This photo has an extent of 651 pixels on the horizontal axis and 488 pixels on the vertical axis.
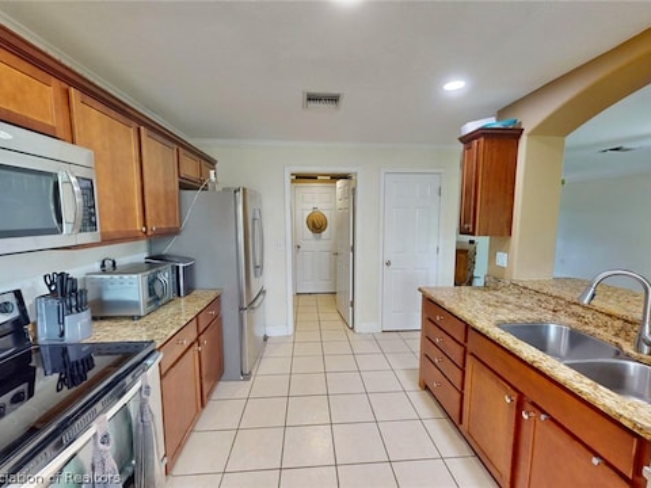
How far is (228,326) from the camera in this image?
2670 mm

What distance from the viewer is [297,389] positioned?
8.47ft

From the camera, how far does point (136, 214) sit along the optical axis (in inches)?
72.8

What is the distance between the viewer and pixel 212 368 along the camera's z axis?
7.92 feet

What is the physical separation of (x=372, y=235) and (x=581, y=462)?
2810 mm

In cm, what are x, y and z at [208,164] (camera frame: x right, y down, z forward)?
(-127, -86, 323)

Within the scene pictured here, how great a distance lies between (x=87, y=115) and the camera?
57.9 inches

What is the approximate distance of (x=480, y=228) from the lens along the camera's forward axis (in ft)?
7.78

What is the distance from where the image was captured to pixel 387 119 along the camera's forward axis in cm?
270

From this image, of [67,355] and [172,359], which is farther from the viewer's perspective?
[172,359]

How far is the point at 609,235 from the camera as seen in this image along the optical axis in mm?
6116

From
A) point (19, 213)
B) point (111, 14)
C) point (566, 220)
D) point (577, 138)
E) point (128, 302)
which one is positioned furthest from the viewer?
point (566, 220)

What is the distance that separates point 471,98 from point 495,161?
517 millimetres

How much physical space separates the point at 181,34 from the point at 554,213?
2731 millimetres

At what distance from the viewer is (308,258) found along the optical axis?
570cm

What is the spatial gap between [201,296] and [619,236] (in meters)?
7.74

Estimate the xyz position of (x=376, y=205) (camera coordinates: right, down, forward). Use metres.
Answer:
(0.63, -0.48, 3.67)

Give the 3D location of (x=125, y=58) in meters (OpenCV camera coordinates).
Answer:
(-1.12, -1.04, 1.67)

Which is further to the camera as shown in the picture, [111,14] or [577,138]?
[577,138]

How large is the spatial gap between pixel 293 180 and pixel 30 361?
14.8 ft

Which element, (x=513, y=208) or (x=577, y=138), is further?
(x=577, y=138)

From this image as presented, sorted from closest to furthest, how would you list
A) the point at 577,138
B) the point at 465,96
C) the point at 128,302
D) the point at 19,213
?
the point at 19,213
the point at 128,302
the point at 465,96
the point at 577,138

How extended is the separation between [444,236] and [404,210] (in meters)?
0.62
